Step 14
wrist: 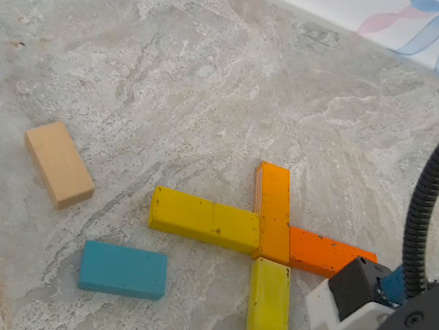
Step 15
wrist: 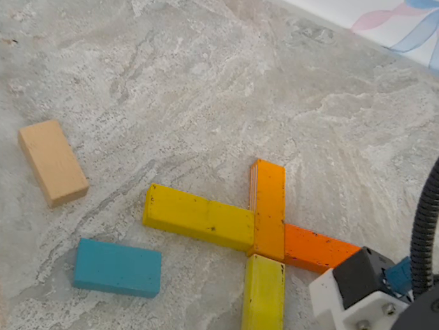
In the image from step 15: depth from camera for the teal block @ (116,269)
The estimated depth of the teal block @ (116,269) from the camera is 0.292 metres.
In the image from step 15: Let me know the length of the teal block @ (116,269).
The estimate for the length of the teal block @ (116,269) is 0.058 metres.
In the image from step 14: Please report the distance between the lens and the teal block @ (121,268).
The z-distance from the camera to the teal block @ (121,268) is 0.293 metres.
